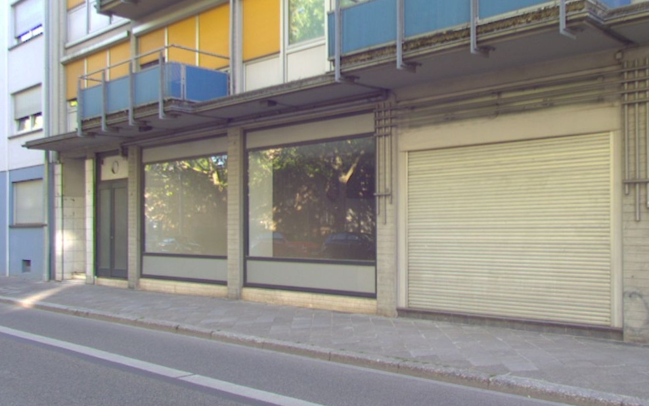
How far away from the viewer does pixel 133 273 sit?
16.0 meters

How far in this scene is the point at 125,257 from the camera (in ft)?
54.7

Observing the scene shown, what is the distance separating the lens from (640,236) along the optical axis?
7671mm

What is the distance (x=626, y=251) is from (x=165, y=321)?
7265 mm

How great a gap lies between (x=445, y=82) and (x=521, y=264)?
9.37 ft

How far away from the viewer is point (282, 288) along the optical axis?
488 inches

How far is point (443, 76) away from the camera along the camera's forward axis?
955 cm

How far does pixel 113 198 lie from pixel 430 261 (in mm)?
9983

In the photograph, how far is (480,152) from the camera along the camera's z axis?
30.9 feet

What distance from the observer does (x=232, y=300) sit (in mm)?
13249

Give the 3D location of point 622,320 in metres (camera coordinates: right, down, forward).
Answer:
(3.69, 1.41, 7.87)

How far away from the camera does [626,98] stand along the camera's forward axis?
7842mm

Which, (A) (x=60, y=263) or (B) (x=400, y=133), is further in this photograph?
(A) (x=60, y=263)

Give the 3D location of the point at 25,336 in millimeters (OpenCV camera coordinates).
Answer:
(-4489, 1969, 10163)

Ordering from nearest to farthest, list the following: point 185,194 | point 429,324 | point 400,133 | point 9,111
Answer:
1. point 429,324
2. point 400,133
3. point 185,194
4. point 9,111

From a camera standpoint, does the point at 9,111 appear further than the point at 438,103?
Yes

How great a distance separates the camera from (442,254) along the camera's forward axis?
9787 millimetres

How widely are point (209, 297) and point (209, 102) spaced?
402 centimetres

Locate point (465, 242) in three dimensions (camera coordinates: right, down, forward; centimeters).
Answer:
(209, 56, 955)

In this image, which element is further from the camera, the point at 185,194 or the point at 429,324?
the point at 185,194

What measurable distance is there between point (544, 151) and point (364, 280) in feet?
12.3

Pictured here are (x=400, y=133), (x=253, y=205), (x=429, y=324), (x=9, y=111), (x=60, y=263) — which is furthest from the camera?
(x=9, y=111)

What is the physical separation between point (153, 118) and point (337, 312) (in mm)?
5319
